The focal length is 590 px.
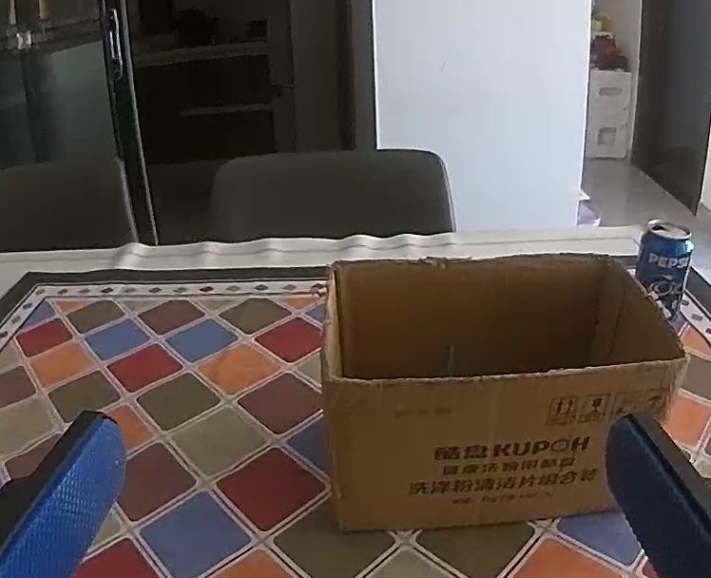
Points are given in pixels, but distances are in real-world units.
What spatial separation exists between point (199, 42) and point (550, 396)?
343.5cm

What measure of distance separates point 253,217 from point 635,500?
83.9 cm

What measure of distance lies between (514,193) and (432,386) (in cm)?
141.4

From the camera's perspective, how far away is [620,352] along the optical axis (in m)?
0.435

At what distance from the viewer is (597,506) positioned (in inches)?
15.68

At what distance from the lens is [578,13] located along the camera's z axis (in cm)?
138.3

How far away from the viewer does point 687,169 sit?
9.493 ft

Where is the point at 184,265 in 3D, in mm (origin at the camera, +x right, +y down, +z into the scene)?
(-245, -32, 816)

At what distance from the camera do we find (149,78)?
129.85 inches

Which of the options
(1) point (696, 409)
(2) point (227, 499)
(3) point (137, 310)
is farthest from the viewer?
(3) point (137, 310)

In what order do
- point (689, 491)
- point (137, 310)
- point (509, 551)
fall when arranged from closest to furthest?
point (689, 491) < point (509, 551) < point (137, 310)

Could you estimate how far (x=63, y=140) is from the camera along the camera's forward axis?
66.98 inches

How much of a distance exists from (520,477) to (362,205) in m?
0.589

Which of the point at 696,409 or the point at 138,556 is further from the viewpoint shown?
the point at 696,409

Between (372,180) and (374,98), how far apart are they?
69.9 centimetres

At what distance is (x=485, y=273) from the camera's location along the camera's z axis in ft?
1.506

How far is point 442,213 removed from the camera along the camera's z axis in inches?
35.22

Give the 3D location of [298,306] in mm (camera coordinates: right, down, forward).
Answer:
(-68, 22, 707)

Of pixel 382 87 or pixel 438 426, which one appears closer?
pixel 438 426

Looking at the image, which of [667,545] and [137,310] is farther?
[137,310]

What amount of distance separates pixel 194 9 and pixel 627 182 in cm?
280.8

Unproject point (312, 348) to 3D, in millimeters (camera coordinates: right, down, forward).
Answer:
(-47, 64, 628)

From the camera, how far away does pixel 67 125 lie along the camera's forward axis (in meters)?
1.679
